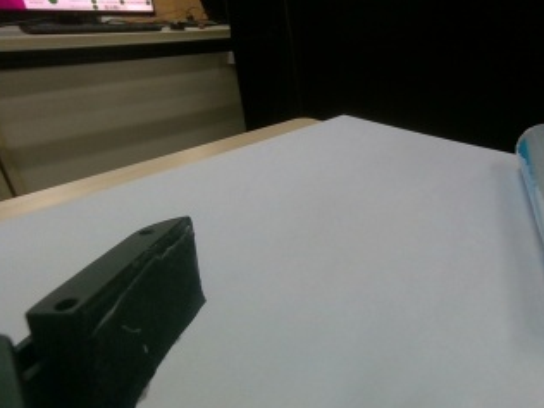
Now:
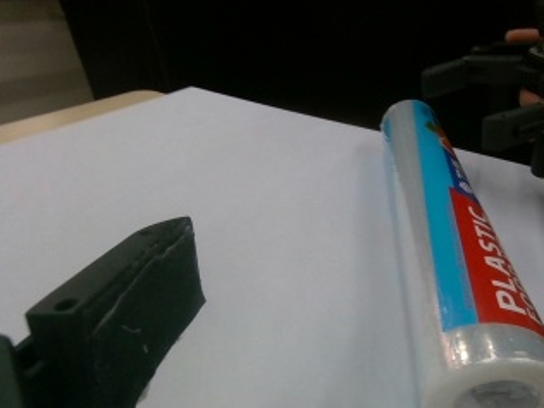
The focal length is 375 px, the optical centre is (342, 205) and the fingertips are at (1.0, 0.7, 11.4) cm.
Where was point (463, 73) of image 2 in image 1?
out of view
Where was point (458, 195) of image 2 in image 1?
out of view
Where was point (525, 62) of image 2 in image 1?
out of view
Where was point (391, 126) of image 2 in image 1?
[528, 144]
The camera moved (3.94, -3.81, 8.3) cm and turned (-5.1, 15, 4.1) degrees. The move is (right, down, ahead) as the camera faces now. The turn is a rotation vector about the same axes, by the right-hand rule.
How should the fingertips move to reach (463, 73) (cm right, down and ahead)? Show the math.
Same point in image 1: out of view, so can't triangulate
Depth ≈ 32.1 cm
Right of the camera = (x − centre x) × depth ÷ focal length = (463 − 342) × 32.1 ÷ 375 = 10.4 cm
Down from the camera = (y − centre y) × depth ÷ focal length = (73 − 205) × 32.1 ÷ 375 = -11.3 cm
Offset = (right, down, depth) − fingertips = (10.4, -11.3, 32.1) − (1.0, 0.7, 11.4) = (9.4, -12.0, 20.7) cm
Would closing now pinch that exact spot? no
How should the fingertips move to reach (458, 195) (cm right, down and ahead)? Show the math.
Same point in image 1: out of view, so can't triangulate
Depth ≈ 23.3 cm
Right of the camera = (x − centre x) × depth ÷ focal length = (458 − 342) × 23.3 ÷ 375 = 7.2 cm
Down from the camera = (y − centre y) × depth ÷ focal length = (195 − 205) × 23.3 ÷ 375 = -0.6 cm
Offset = (right, down, depth) − fingertips = (7.2, -0.6, 23.3) − (1.0, 0.7, 11.4) = (6.2, -1.3, 11.9) cm
Would closing now pinch that exact spot? no
